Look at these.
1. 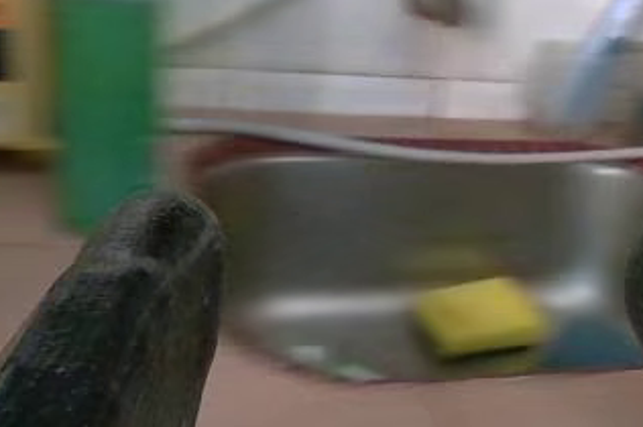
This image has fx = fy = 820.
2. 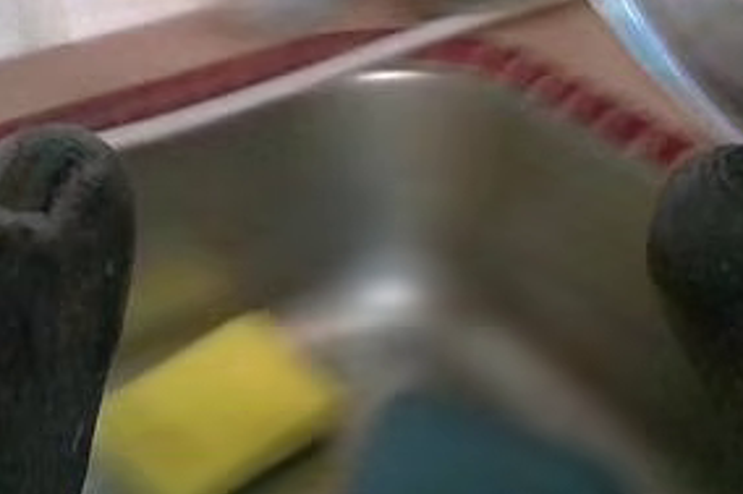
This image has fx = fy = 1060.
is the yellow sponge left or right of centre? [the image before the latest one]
right
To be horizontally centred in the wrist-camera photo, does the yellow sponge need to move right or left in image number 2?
right
